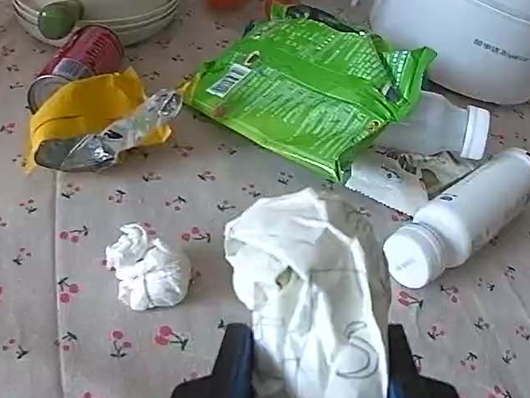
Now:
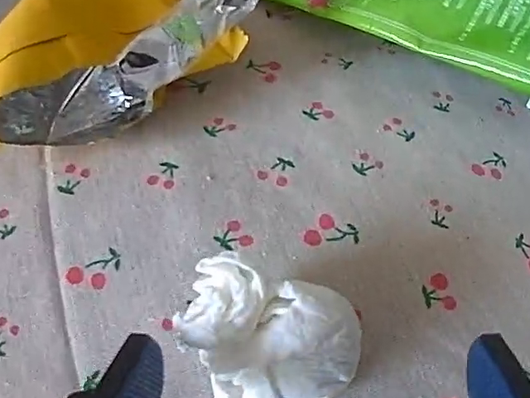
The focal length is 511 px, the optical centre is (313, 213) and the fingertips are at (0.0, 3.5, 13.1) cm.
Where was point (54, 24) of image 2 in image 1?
[73, 108]
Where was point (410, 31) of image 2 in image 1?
[262, 135]
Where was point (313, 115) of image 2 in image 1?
[203, 177]
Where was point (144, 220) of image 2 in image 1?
[103, 216]
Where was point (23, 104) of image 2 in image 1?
[50, 148]
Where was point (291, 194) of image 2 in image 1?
[180, 215]
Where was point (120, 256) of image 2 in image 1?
[88, 230]
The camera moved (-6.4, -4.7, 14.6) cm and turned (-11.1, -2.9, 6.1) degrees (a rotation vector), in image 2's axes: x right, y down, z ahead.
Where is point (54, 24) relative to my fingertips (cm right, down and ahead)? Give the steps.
Match in image 1: (73, 108)
Lens distortion: too large to triangulate
Depth ≈ 14.5 cm
Right of the camera ≈ -8.6 cm
Down from the camera ≈ -6.2 cm
From the fingertips = (right, down, depth) − fingertips = (-8.6, -6.2, 14.5) − (0.0, 3.5, 13.1) = (-8.6, -9.7, 1.4) cm
Between the fingers? no
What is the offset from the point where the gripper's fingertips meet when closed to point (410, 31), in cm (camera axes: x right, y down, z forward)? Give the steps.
Match in image 1: (262, 135)
Lens distortion: large, but it has little effect on this depth
With the camera's turn undone = (262, 135) rotated by (11.1, 2.9, -6.1) degrees = (272, 35)
Shift in x = 272 − 410 = -138 px
Pixels from centre = 272 − 313 = -41 px
Depth = (focal length × move right − pixels from centre × move ahead) ÷ shift = (511 × (-6.4) − (-41) × 14.6) ÷ (-138) = (-3270.4 − (-598.6)) ÷ (-138) = -2671.8 ÷ (-138) = 19.4 cm
Right of the camera ≈ 3.9 cm
Down from the camera ≈ -7.3 cm
From the fingertips = (right, down, depth) − fingertips = (3.9, -7.3, 19.4) − (0.0, 3.5, 13.1) = (3.9, -10.8, 6.3) cm
Between the fingers? no
